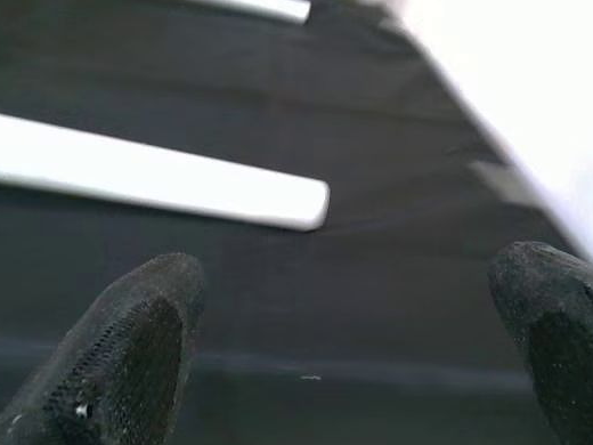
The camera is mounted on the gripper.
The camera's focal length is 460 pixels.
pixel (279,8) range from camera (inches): 26
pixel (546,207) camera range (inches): 14
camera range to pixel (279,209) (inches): 11
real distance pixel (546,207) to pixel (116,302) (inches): 14
